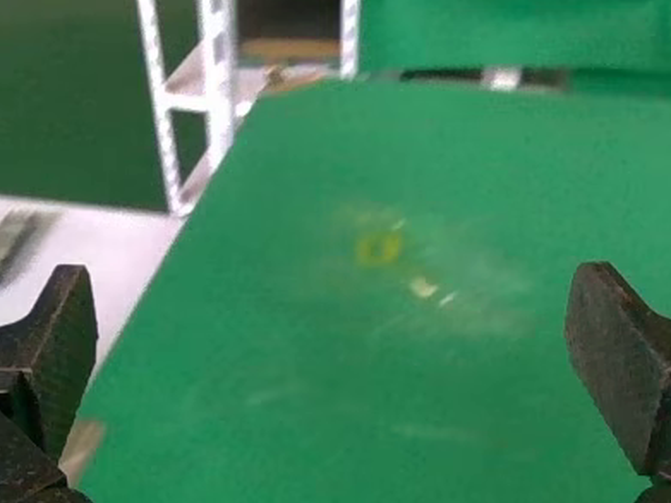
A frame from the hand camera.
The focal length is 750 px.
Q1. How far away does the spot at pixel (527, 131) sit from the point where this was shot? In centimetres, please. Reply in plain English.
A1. In this image, the depth of the spot at pixel (527, 131) is roughly 72.8 cm.

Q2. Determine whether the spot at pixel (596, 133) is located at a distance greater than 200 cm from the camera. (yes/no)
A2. No.

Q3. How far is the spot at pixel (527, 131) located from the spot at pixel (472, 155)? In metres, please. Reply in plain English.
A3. The vector from the spot at pixel (527, 131) to the spot at pixel (472, 155) has a length of 0.073 m.

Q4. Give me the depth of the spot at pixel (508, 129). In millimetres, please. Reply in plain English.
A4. Along the camera's viewing axis, the spot at pixel (508, 129) is 731 mm out.

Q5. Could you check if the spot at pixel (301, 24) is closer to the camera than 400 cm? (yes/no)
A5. Yes.

